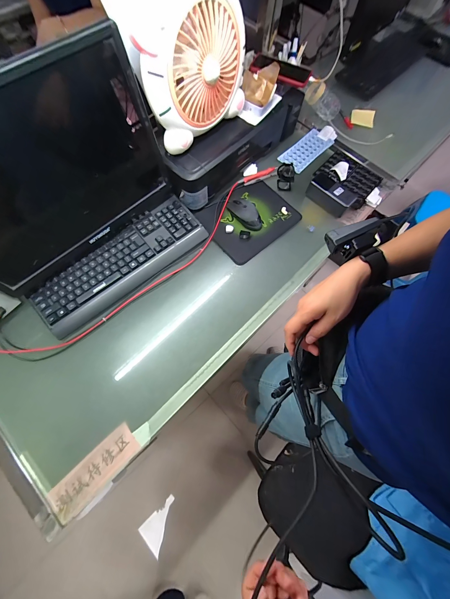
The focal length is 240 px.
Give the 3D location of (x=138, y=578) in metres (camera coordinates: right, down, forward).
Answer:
(-0.334, 1.075, 0.904)

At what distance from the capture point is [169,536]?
3.246ft

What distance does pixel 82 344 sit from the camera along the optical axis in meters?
0.535

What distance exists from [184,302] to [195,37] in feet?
1.647

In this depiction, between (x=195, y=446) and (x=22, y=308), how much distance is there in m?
0.947

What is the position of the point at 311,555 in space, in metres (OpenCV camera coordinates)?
(0.245, 0.728, 0.668)

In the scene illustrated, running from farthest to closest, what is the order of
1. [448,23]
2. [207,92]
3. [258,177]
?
[448,23], [258,177], [207,92]

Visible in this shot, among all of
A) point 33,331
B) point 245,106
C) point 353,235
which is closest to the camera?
point 353,235

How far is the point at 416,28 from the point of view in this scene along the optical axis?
113.1cm

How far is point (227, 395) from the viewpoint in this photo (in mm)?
1192

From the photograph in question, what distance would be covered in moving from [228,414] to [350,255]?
106.4 centimetres

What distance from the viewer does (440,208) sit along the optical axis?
3.532 ft

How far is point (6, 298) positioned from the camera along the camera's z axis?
0.516m

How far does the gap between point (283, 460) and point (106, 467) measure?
54.1 cm

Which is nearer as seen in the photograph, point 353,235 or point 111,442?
point 353,235

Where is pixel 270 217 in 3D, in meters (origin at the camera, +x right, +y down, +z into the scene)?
(0.132, -0.238, 0.683)

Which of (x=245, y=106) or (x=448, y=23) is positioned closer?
(x=245, y=106)

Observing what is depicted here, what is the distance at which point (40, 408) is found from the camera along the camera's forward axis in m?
0.498

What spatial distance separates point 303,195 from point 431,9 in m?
1.264

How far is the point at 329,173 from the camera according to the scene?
2.337ft

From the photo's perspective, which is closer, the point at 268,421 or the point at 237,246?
the point at 268,421

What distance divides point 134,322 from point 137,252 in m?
0.173

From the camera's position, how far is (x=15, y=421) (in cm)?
48.2
